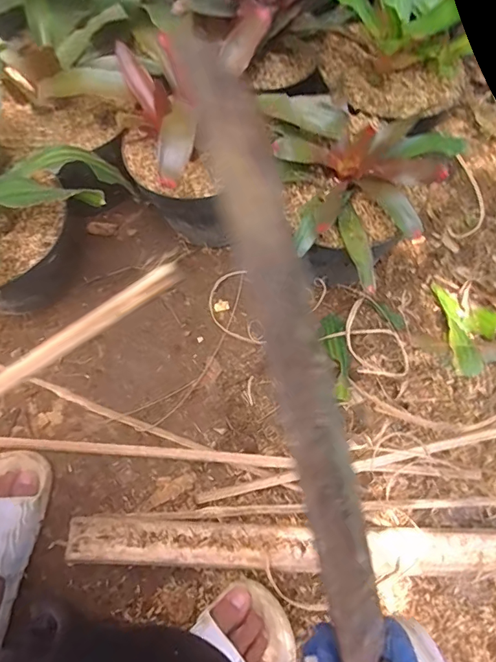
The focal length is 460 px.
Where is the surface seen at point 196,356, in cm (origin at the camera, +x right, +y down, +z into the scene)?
(-7.6, 3.8, 68.2)

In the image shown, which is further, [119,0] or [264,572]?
[119,0]

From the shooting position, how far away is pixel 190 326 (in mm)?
700

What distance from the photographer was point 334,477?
0.193 metres

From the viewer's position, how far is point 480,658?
502 mm

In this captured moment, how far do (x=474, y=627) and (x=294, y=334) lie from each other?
0.530m

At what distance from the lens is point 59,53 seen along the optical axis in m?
0.621

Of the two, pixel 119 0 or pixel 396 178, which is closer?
pixel 396 178

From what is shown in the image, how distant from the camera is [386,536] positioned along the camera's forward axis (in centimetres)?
54.7

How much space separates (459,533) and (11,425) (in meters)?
0.601

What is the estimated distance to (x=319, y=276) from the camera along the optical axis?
657mm

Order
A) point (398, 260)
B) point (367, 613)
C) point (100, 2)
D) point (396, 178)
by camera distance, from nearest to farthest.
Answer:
point (367, 613)
point (396, 178)
point (100, 2)
point (398, 260)

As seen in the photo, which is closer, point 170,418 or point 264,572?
point 264,572

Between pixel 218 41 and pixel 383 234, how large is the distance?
1.076 feet

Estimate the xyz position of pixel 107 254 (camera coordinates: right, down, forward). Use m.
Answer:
(-0.231, -0.126, 0.756)

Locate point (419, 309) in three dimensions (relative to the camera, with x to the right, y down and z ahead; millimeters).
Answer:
(261, -33, 701)

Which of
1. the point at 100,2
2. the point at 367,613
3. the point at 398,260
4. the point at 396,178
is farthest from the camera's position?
the point at 398,260

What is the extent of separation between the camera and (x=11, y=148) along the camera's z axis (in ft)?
2.068

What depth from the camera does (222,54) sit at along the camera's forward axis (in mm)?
594

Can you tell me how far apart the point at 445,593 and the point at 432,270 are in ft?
1.452

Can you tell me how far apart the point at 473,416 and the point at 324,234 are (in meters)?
0.310

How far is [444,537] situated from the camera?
538mm

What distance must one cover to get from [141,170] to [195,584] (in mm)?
531
